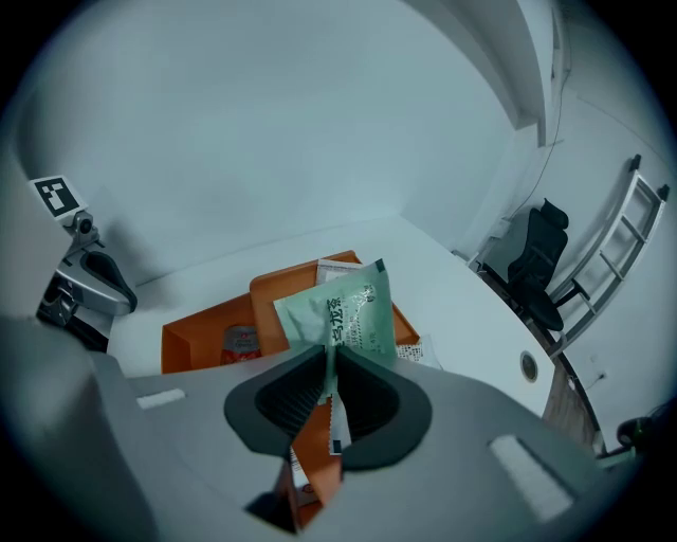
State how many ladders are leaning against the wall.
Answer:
There is one ladder leaning against the wall.
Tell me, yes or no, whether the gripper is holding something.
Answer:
Yes, it is.
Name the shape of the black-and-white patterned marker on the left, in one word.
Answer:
Square
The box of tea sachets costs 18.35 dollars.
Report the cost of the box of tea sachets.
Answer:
The box of tea sachets costs 18.35 dollars.
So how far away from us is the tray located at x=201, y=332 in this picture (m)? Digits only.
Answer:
0.170
